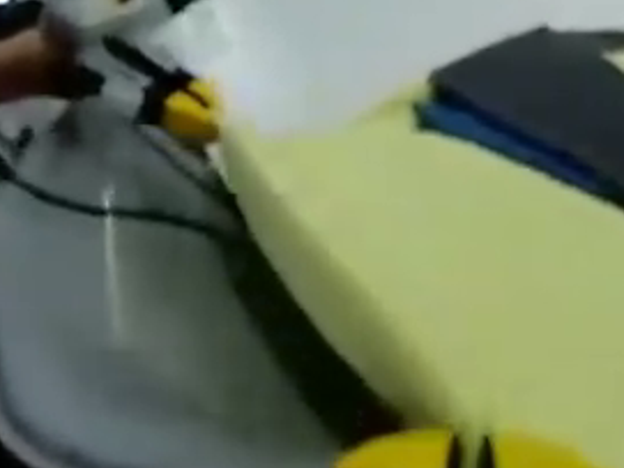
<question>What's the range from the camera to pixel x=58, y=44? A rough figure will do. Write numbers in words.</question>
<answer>Three hundred one millimetres.</answer>
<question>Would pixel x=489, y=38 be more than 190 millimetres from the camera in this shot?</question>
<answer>Yes.</answer>
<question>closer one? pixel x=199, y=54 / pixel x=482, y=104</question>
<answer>Pixel x=482, y=104.</answer>
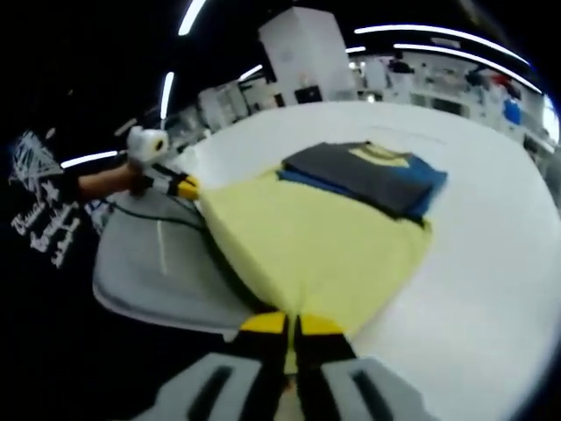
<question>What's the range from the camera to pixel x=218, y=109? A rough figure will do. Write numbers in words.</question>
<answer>Four thousand eight hundred millimetres.</answer>
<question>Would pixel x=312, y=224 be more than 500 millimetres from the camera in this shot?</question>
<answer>No.</answer>
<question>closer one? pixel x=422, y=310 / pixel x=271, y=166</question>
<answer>Pixel x=422, y=310.</answer>
